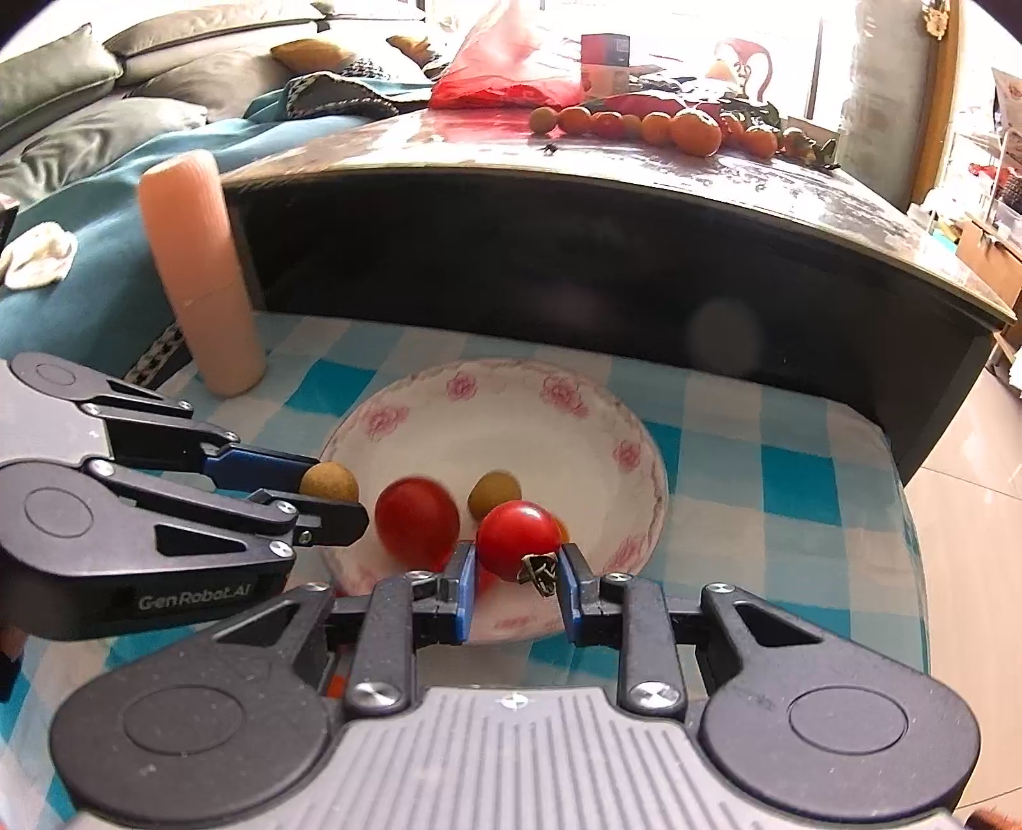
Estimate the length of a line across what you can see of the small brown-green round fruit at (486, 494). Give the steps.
Real size ≈ 2.7 cm
Edge pixels: (468, 505), (515, 479)
Size in pixels = √((515 - 468)² + (505 - 479)²) = 54 px
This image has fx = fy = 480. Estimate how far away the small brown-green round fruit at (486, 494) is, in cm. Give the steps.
Distance from the camera = focal length × real size / size in pixels = 480 × 2.7 / 54 = 24.0 cm
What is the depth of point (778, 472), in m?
0.272
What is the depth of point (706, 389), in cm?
32.0
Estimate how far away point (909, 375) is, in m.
0.264
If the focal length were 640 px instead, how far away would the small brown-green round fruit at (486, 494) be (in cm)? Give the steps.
Distance from the camera = focal length × real size / size in pixels = 640 × 2.7 / 54 = 32.0 cm
